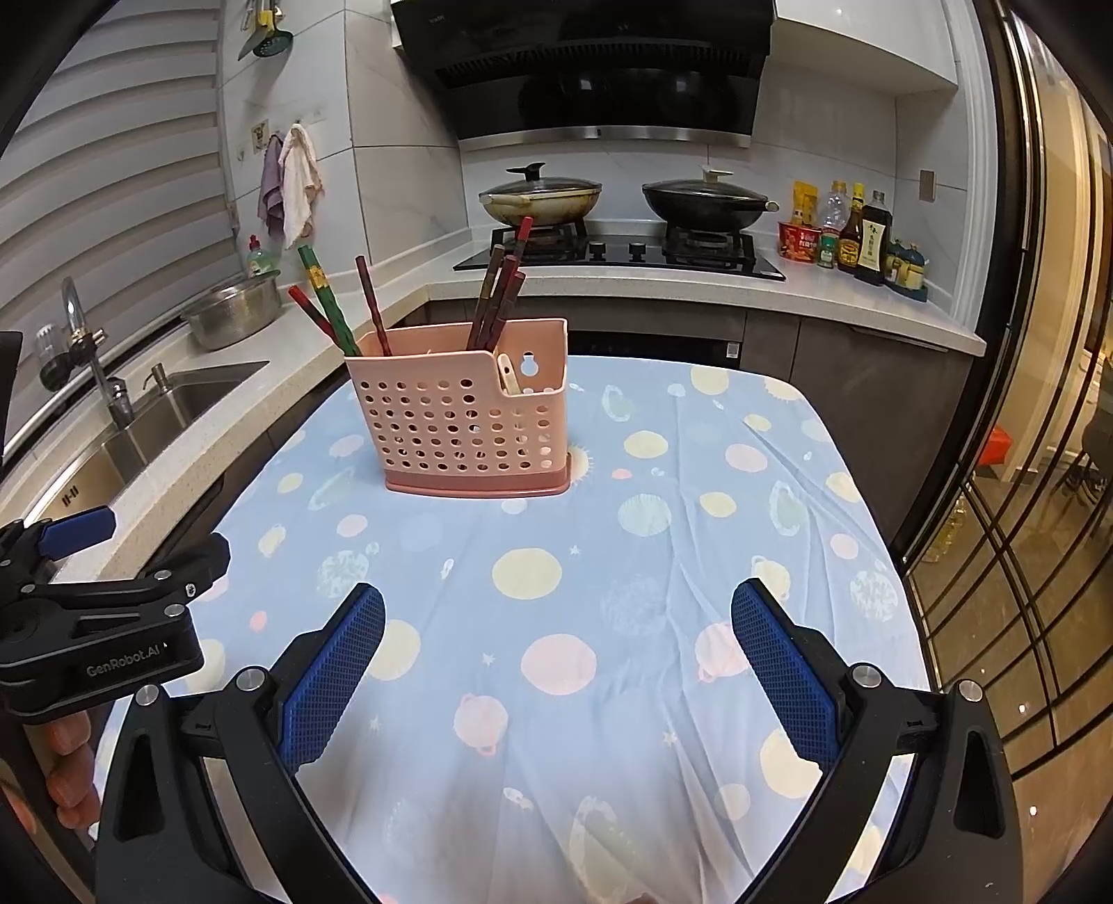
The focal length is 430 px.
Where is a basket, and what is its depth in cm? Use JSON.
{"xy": [446, 428], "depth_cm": 35.2}
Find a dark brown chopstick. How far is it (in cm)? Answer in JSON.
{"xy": [496, 252], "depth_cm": 25.6}
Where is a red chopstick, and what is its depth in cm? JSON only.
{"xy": [299, 296], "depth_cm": 27.4}
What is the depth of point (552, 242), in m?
1.009
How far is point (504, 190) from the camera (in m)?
0.917
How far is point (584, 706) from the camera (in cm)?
23.9
